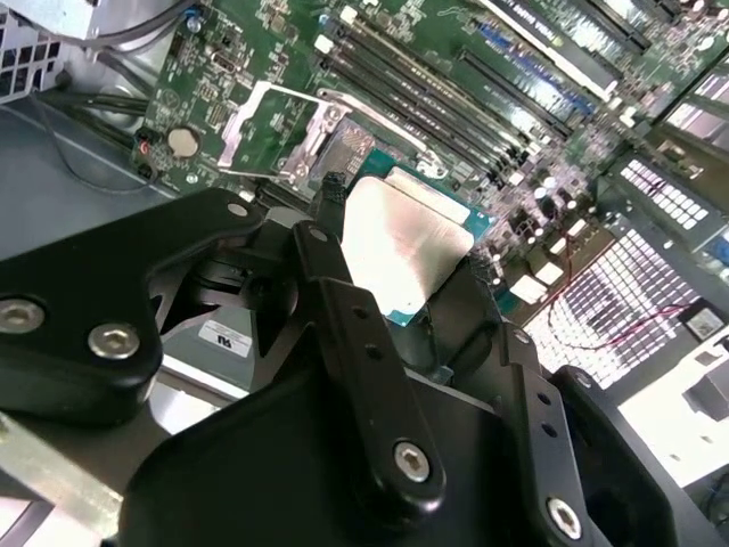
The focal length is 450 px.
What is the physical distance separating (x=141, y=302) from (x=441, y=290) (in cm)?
10.3

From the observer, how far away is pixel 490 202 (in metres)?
0.327

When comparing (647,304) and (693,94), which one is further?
(693,94)

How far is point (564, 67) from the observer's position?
0.214m

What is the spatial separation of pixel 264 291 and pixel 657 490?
89 mm

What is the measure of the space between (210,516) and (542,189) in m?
0.308

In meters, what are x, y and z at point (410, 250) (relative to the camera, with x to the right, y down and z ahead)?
(0.015, -0.007, 0.146)

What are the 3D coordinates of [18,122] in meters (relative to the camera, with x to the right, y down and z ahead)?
(-0.228, -0.099, 0.296)

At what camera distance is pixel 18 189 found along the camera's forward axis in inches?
9.94

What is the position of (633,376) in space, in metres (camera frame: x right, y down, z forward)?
(0.138, 0.053, 0.228)

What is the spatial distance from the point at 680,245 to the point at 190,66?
0.304 metres

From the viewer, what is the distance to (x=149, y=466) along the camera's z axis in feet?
0.180

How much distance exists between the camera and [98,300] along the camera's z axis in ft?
0.222

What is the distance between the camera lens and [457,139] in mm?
304

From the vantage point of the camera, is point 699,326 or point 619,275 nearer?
point 699,326

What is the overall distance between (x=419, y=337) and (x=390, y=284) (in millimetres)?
232

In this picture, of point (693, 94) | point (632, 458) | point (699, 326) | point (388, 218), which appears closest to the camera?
point (632, 458)

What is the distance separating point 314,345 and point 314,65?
0.247m

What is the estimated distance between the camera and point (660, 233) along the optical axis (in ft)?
0.871

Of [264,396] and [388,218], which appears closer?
[264,396]

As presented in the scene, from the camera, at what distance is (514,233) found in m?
0.339

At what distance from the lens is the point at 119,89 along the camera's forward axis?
1.028 ft

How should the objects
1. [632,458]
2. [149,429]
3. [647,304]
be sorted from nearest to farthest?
1. [149,429]
2. [632,458]
3. [647,304]
